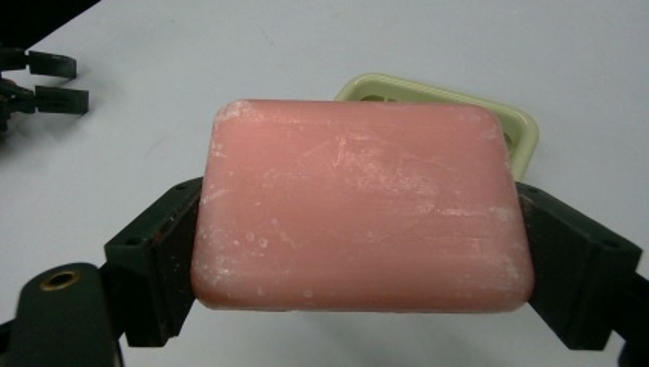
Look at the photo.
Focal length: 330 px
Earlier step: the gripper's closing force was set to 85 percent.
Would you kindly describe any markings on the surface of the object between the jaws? It has whitish scuffs, scratches and small spots on its surface.
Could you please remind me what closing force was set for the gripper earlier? The closing force was set to 85 percent.
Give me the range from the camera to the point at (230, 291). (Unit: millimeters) 68 millimetres
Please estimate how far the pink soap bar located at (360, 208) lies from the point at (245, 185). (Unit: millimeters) 27 millimetres
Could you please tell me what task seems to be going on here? The gripper seems to be picking up or moving a pink bar.
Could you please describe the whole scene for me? A dark gripper is holding a pink, rounded rectangular bar that looks like soap above a pale surface. Behind the bar, a light green plastic item is partly visible, and some dark, finger-like parts appear at the upper left.
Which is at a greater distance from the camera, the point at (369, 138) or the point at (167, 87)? the point at (167, 87)
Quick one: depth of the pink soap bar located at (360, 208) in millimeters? 74 millimetres
